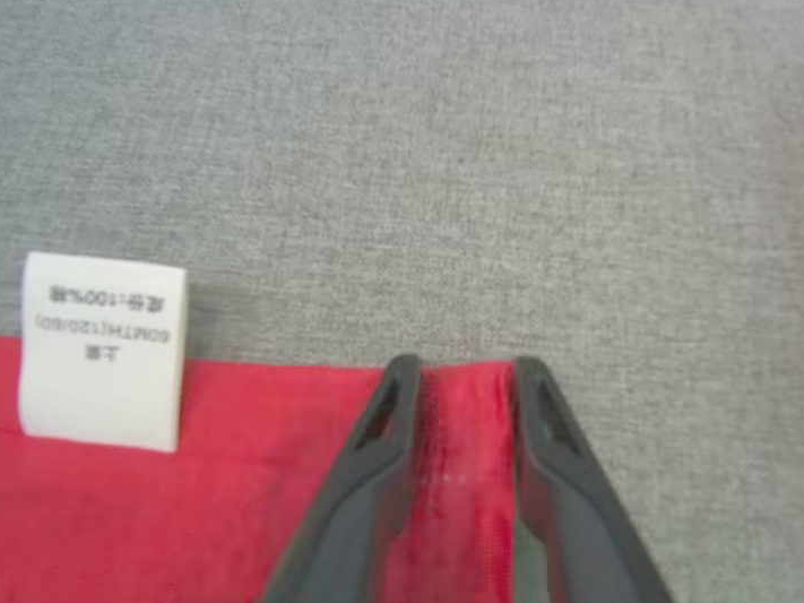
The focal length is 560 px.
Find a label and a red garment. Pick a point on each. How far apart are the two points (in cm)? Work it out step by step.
Label: at (105, 306), depth ≈ 8.8 cm
Red garment: at (9, 577), depth ≈ 8.8 cm
Difference in the image plane ≈ 4.8 cm
Depth difference = 8.8 - 8.8 = 0.0 cm
Distance = √(difference in the image plane² + depth difference²) = √(4.8² + 0.0²) = 4.8 cm
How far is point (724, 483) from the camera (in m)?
0.103
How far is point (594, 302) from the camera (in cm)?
11.4
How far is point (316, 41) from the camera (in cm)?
13.5
